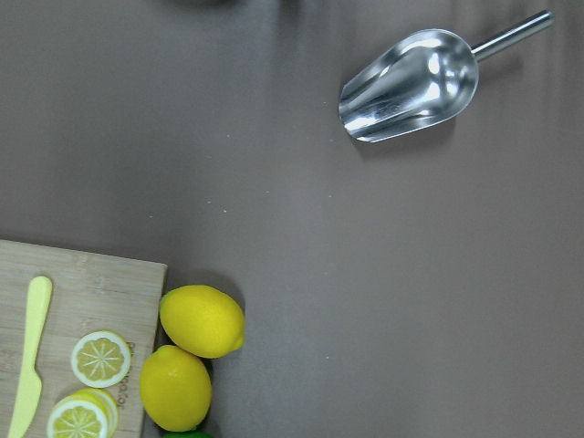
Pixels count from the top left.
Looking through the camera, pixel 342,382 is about 47.5 centimetres away.
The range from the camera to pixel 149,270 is 44.1 centimetres.
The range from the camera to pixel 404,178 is 48.4 centimetres.
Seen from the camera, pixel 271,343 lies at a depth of 46.8 centimetres.
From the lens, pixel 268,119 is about 47.1 centimetres away.
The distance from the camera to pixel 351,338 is 47.6 centimetres.
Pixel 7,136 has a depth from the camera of 44.6 centimetres.
